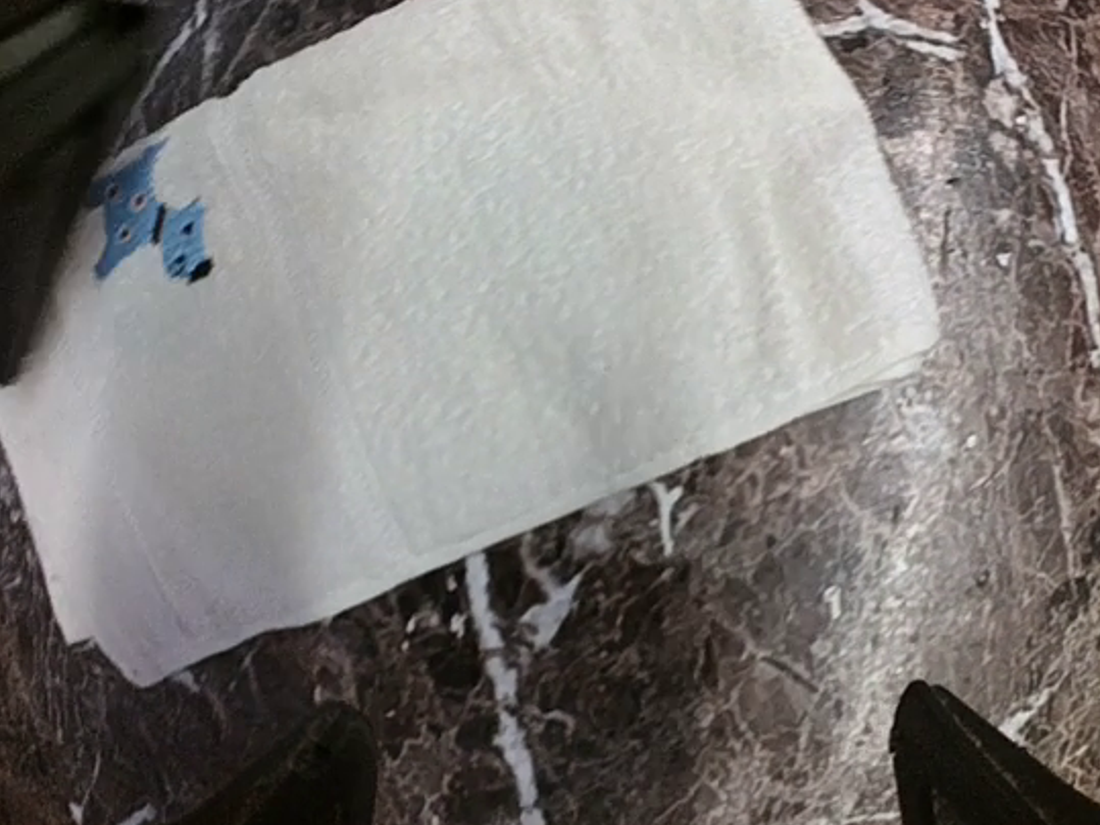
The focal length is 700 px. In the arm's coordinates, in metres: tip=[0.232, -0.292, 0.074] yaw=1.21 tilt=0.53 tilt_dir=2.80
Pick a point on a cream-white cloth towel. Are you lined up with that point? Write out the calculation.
Cream-white cloth towel: at (558, 231)
Where the gripper would land: (637, 633)
Offset right in the picture ≈ -0.017 m
Offset up in the picture ≈ 0.093 m
Picture right, in the arm's axes = (cos(yaw), sin(yaw)) = (cos(1.21), sin(1.21)) = (0.353, 0.936)
Picture up, in the arm's axes = (-sin(yaw), cos(yaw)) = (-0.936, 0.353)
Move = offset right × picture right + offset up × picture up = -0.017 × (0.353, 0.936) + 0.093 × (-0.936, 0.353) = (-0.093, 0.017) m
Target = tip + move = (0.232, -0.292) + (-0.093, 0.017) = (0.139, -0.275) m
Distance to move = √((-0.093)² + 0.017²) = 0.095 m
Lined up (within 0.02 m)? 0.095 ≥ 0.02, so no
